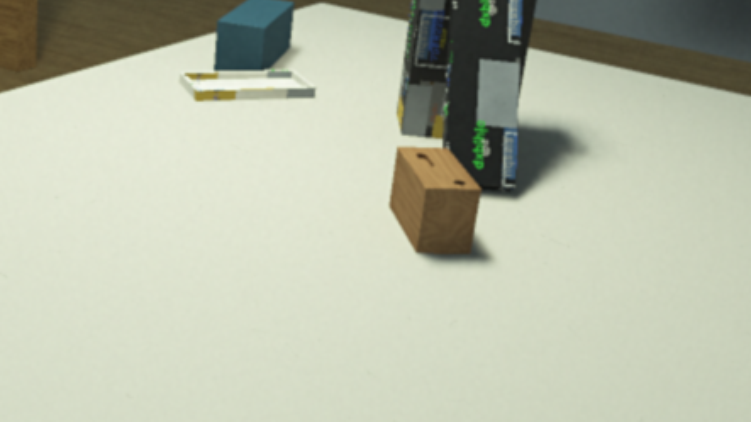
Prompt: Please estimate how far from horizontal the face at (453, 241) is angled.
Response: 90°

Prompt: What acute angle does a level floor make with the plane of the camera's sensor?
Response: 66°

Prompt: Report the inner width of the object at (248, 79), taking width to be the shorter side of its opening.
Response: 5.4 cm

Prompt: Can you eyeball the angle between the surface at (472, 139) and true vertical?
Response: 34°

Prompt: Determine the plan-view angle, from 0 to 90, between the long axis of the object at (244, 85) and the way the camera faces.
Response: 60°

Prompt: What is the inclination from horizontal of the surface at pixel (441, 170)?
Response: 2°

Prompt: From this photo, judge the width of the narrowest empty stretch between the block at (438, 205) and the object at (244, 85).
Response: 26.1 cm

